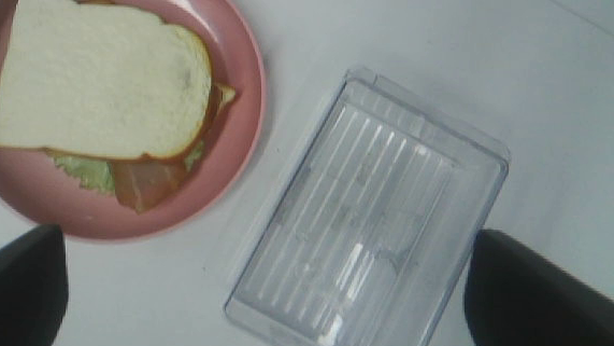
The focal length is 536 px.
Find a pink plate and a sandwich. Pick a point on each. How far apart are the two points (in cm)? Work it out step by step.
Pink plate: pixel (231, 38), depth ≈ 39.3 cm
Sandwich: pixel (98, 87), depth ≈ 33.8 cm
Gap across the image ≈ 8.9 cm
Depth gap = 39.3 − 33.8 = 5.5 cm
Total distance = √(gap across the image² + depth gap²) = √(8.9² + 5.5²) = 10.5 cm
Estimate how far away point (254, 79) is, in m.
0.39
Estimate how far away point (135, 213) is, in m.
0.38
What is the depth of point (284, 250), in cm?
39.8
